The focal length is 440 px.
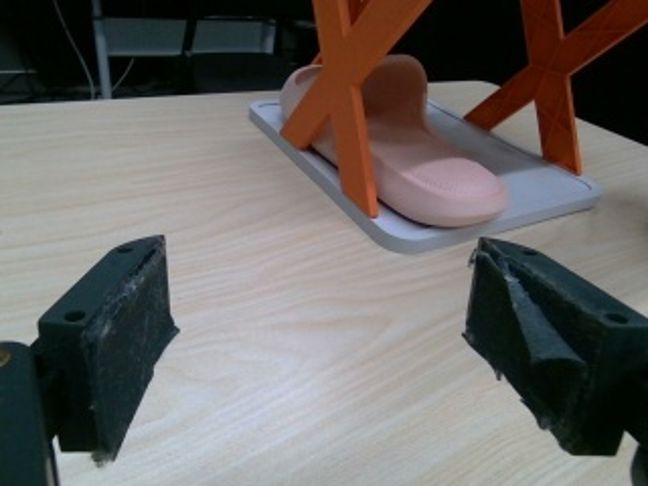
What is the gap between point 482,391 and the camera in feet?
0.73

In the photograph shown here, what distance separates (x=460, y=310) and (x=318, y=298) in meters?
0.09

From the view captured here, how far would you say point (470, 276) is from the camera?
298 millimetres

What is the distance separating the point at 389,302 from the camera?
263mm

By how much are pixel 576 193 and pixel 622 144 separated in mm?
243

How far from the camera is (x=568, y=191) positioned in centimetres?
39.8

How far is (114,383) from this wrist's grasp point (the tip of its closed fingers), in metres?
0.06

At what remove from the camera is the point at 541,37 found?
16.79 inches

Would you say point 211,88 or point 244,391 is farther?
point 211,88

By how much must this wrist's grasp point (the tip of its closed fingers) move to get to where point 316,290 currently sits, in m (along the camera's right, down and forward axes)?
(-0.004, 0.021, 0.147)

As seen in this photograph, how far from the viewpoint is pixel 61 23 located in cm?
178.6

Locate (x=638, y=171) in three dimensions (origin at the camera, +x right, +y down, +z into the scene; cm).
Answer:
(33.9, -7.8, 50.6)

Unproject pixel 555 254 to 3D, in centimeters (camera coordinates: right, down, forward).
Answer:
(16.8, 0.8, 33.7)

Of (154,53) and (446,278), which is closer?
(446,278)

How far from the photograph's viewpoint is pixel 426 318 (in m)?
0.26

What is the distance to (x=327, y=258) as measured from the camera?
287 mm

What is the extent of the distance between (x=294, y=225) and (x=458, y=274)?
0.11 m

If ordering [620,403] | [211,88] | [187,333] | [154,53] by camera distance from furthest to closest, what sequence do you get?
[154,53], [211,88], [187,333], [620,403]

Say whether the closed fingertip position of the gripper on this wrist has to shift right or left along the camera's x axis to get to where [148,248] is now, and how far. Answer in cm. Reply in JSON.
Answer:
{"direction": "left", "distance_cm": 3.6}

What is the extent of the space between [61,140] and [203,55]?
110.3 cm

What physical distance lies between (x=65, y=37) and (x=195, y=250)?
208.5 centimetres

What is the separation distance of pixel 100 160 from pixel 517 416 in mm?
333

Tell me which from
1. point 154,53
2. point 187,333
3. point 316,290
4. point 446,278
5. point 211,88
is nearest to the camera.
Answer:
point 187,333

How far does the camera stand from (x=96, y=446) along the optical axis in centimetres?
6.8

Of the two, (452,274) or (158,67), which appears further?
(158,67)

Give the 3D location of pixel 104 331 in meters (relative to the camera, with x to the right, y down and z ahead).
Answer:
(-0.035, 0.014, 0.066)

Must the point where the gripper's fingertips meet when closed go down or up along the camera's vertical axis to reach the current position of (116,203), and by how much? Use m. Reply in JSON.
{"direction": "up", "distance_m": 0.035}
